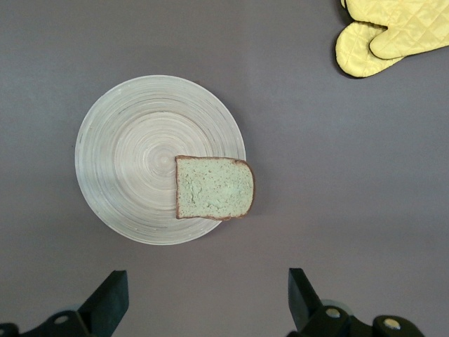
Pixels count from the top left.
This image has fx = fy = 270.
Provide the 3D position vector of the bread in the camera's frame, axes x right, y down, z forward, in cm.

(-2.2, 2.5, 47.6)

